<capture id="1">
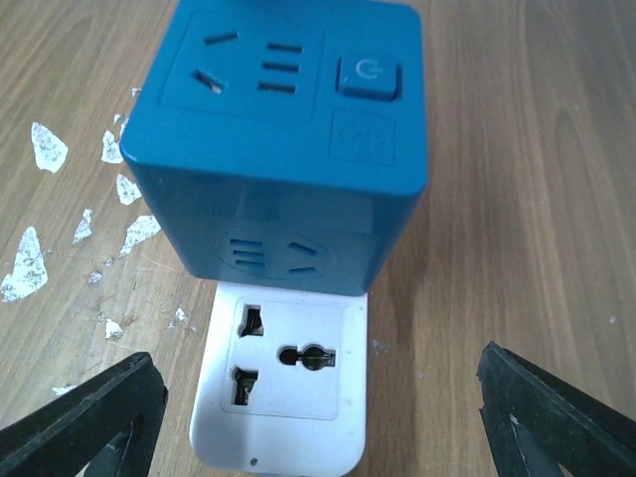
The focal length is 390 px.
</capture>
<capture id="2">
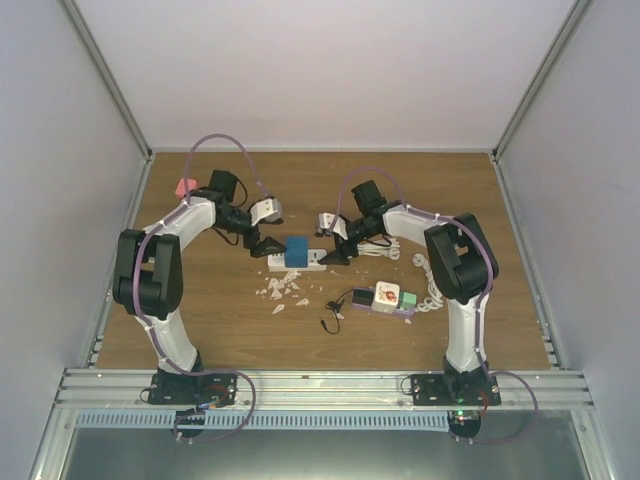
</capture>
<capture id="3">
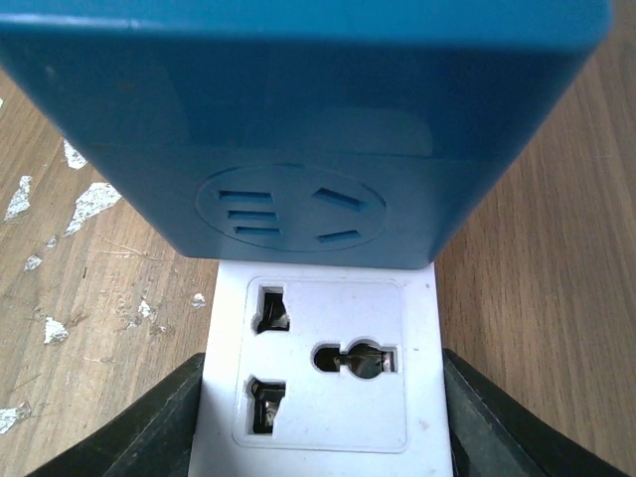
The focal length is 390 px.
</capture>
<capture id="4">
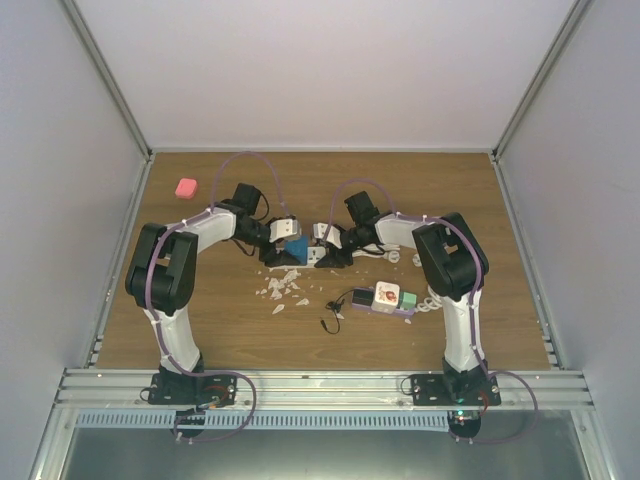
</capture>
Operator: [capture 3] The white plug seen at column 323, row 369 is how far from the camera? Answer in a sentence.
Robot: The range from the camera to the white plug seen at column 323, row 369 is 0.077 m.
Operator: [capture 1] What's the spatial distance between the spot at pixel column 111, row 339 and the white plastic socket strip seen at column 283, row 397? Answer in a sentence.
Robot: distance from the spot at pixel column 111, row 339 to the white plastic socket strip seen at column 283, row 397 is roughly 0.080 m
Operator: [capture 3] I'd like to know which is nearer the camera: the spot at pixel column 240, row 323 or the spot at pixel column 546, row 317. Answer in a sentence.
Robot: Of the two, the spot at pixel column 240, row 323 and the spot at pixel column 546, row 317, the one nearest the camera is the spot at pixel column 240, row 323.
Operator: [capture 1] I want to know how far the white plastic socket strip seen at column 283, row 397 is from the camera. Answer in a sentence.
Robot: The distance from the camera to the white plastic socket strip seen at column 283, row 397 is 0.110 m.
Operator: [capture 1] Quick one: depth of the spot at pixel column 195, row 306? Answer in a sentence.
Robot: The photo places the spot at pixel column 195, row 306 at a depth of 0.154 m.
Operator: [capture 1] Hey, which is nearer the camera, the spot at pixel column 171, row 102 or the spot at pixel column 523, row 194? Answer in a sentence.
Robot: Weighing the spot at pixel column 171, row 102 against the spot at pixel column 523, row 194 for camera distance, the nearer is the spot at pixel column 171, row 102.
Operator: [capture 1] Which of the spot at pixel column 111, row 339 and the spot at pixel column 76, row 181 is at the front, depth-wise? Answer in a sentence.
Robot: For the spot at pixel column 111, row 339 versus the spot at pixel column 76, row 181, closer to the camera is the spot at pixel column 111, row 339.
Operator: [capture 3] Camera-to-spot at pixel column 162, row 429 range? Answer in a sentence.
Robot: The spot at pixel column 162, row 429 is at a depth of 0.062 m.
